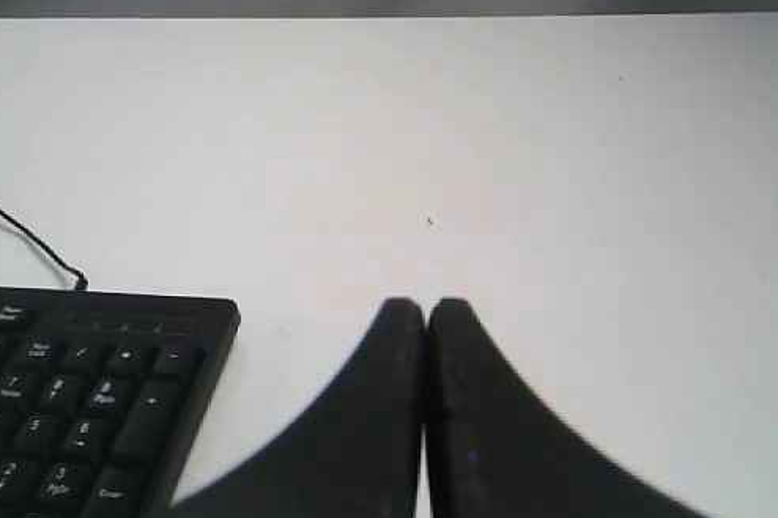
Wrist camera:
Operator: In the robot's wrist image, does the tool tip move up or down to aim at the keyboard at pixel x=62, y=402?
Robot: down
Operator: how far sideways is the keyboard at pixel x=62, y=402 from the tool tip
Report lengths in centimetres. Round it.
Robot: left 14
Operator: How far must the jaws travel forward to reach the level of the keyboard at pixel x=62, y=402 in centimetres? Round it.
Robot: 16
